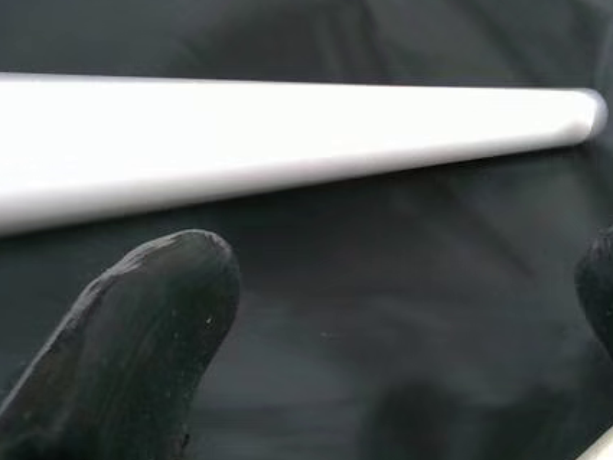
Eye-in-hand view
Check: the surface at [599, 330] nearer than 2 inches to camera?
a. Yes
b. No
b
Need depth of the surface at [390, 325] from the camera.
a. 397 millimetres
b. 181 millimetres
b
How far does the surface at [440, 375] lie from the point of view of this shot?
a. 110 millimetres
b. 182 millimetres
b
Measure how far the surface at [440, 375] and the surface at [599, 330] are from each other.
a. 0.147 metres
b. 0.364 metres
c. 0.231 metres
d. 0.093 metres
d
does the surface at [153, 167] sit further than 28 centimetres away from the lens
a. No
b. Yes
a
